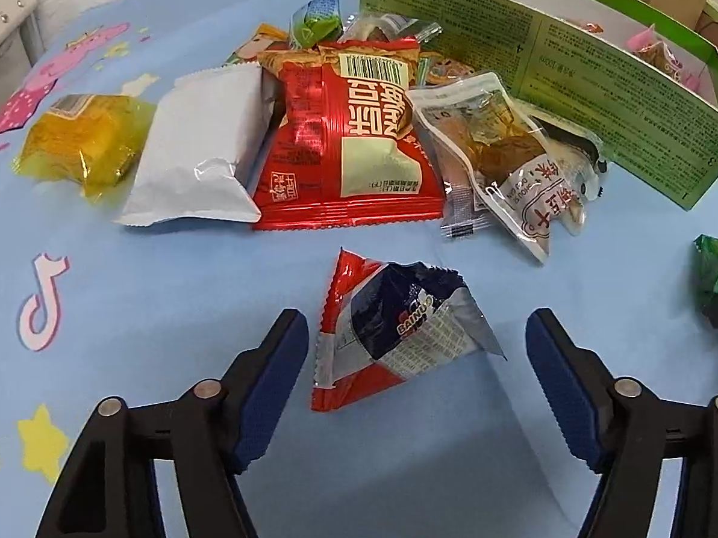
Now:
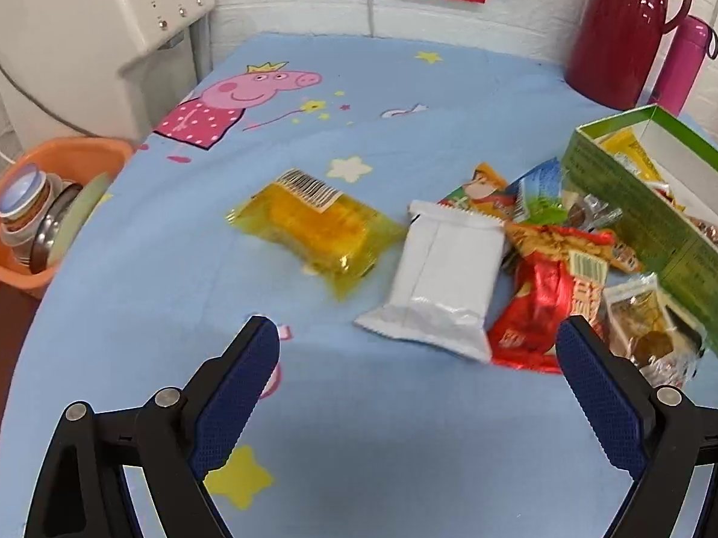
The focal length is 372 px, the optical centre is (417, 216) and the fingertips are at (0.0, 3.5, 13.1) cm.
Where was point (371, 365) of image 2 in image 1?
[134, 267]
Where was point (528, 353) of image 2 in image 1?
[320, 204]
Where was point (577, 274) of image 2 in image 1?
[354, 76]
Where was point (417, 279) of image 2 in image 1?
[158, 147]
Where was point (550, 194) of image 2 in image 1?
[320, 12]
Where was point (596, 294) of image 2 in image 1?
[391, 96]
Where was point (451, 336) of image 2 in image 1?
[207, 202]
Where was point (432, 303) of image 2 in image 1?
[175, 168]
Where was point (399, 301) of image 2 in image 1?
[142, 179]
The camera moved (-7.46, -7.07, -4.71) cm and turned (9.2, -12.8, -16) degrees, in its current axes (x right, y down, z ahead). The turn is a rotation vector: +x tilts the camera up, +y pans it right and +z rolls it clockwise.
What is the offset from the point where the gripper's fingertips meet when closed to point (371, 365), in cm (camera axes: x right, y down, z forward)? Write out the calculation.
In image 1: (134, 267)
Lens distortion: too large to triangulate
Depth by eye ~ 20.3 cm
Right of the camera ~ -2.7 cm
Down from the camera ~ 8.7 cm
Offset = (right, down, depth) - fingertips = (-2.7, 8.7, 20.3) - (0.0, 3.5, 13.1) = (-2.7, 5.2, 7.2) cm
Between the fingers? no
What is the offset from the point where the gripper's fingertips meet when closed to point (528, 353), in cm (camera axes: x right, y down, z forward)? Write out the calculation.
In image 1: (320, 204)
Lens distortion: too large to triangulate
Depth by eye ~ 20.5 cm
Right of the camera ~ 6.7 cm
Down from the camera ~ 8.2 cm
Offset = (right, down, depth) - fingertips = (6.7, 8.2, 20.5) - (0.0, 3.5, 13.1) = (6.7, 4.7, 7.4) cm
Between the fingers? no
